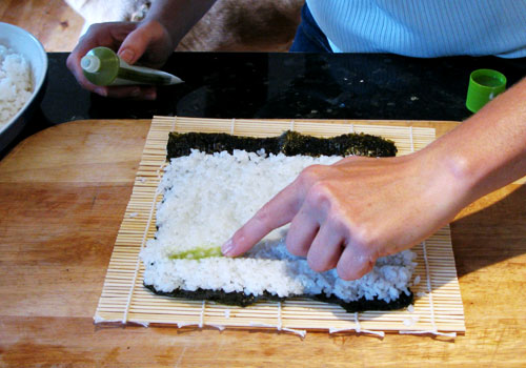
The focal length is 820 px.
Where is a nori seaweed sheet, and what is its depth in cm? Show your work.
Location: (251, 299)
Edge pixels: (144, 284), (409, 303)
Apparent size = √((409 - 144)² + (303 - 284)²) = 266 px
Real size ≈ 20.4 cm
Depth = focal length · real size / apparent size = 820 · 20.4 / 266 = 62.9 cm
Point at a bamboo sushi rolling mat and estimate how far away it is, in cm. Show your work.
Location: (287, 312)
Edge pixels: (117, 237), (454, 274)
Apparent size = √((454 - 117)² + (274 - 237)²) = 339 px
Real size ≈ 26.4 cm
Depth = focal length · real size / apparent size = 820 · 26.4 / 339 = 63.9 cm
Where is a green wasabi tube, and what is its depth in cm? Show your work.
Location: (120, 70)
Edge pixels: (80, 62), (182, 82)
Apparent size = √((182 - 80)² + (82 - 62)²) = 104 px
Real size ≈ 9.7 cm
Depth = focal length · real size / apparent size = 820 · 9.7 / 104 = 76.5 cm
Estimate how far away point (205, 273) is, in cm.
63.9
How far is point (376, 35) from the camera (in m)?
0.823
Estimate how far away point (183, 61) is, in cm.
86.9
